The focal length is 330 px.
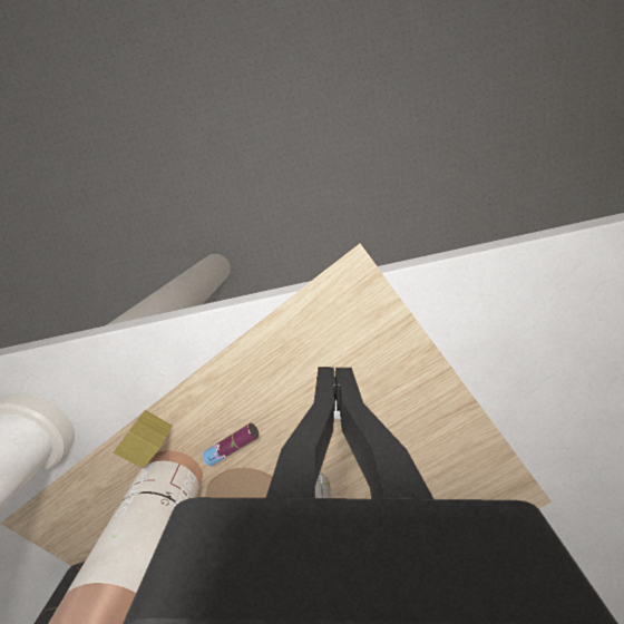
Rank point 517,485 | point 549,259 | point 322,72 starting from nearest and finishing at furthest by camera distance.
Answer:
point 549,259 → point 517,485 → point 322,72

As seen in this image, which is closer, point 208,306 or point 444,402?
point 208,306

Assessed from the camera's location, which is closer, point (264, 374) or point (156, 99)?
point (264, 374)

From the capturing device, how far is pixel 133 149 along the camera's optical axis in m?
0.938

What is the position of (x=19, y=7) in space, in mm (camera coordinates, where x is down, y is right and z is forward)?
(-768, -737, 821)

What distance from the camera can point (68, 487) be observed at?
38.9 cm

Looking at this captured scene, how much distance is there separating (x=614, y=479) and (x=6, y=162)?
1.511 metres

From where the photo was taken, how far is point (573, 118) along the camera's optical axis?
0.916 meters

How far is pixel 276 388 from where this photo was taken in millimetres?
341

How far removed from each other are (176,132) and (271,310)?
86.7 cm

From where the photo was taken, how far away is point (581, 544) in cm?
43.2

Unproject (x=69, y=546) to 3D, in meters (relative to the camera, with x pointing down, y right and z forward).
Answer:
(0.307, -0.317, 0.427)

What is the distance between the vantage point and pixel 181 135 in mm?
926

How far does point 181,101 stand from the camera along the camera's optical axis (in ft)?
2.940

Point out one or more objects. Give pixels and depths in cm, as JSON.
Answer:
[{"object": "bottle", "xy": [129, 542], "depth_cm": 27.6}, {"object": "battery", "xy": [231, 444], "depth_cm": 34.6}, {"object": "block", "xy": [143, 439], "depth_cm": 32.1}]

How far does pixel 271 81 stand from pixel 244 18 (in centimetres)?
15.0

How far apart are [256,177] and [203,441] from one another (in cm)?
81.2

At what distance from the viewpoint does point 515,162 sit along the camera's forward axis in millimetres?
956
